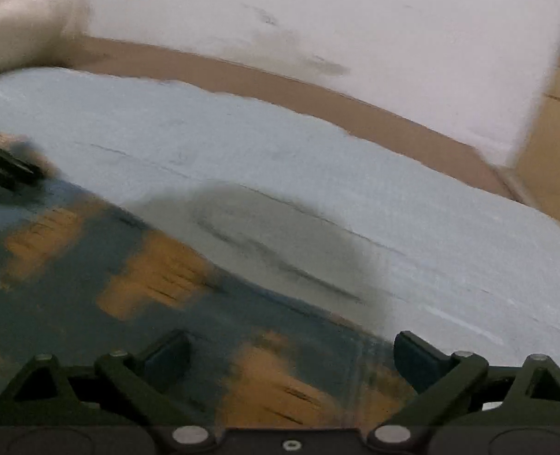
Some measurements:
**Question:** Locate any bedspread with one point. (Use "missing" if it's out of view.)
**Answer:** (x=426, y=221)

**Question:** Estimate how far from the lens the spot at pixel (x=254, y=101) is. I need it in centimetres.
**Answer:** 53.3 cm

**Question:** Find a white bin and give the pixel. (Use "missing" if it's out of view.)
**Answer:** missing

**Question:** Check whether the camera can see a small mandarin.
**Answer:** no

